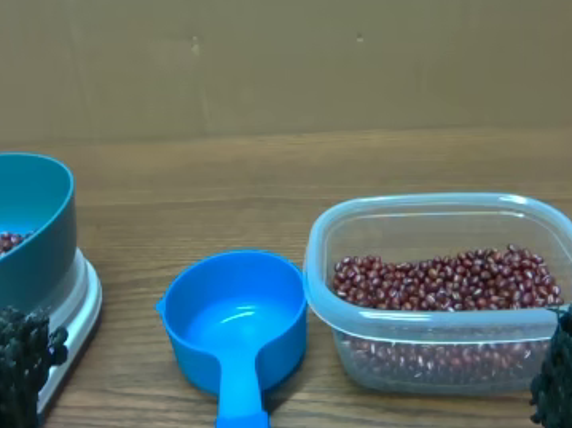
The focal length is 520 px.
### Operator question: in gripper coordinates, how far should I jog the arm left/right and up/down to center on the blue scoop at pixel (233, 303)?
It's 4.8 centimetres left and 17.0 centimetres down in the gripper's frame.

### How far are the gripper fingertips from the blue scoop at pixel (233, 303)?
26.9 centimetres away.

